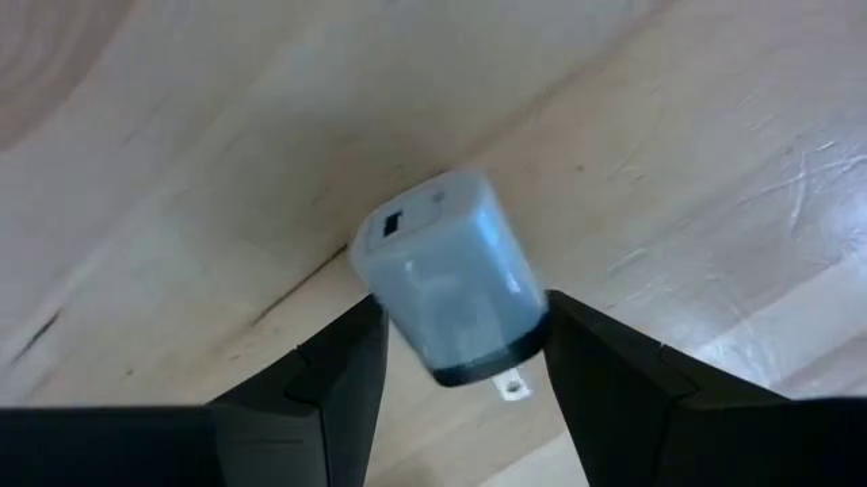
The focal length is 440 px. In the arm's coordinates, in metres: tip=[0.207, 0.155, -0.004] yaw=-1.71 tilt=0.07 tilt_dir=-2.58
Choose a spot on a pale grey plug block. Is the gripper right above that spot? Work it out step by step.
Pale grey plug block: pixel (454, 292)
Going straight down, the gripper lands at: (473, 314)
Error right in the picture ≈ -0.007 m
Error up in the picture ≈ 0.015 m
Picture right, in the arm's axes = (cos(yaw), sin(yaw)) = (cos(-1.71), sin(-1.71)) = (-0.139, -0.990)
Picture up, in the arm's axes = (-sin(yaw), cos(yaw)) = (0.990, -0.139)
Move = error right × picture right + error up × picture up = -0.007 × (-0.139, -0.990) + 0.015 × (0.990, -0.139) = (0.016, 0.005) m
Target = tip + move = (0.207, 0.155) + (0.016, 0.005) = (0.223, 0.160) m
Distance to move = √(0.016² + 0.005²) = 0.017 m
Lined up (within 0.02 m)? 0.017 < 0.02, so yes
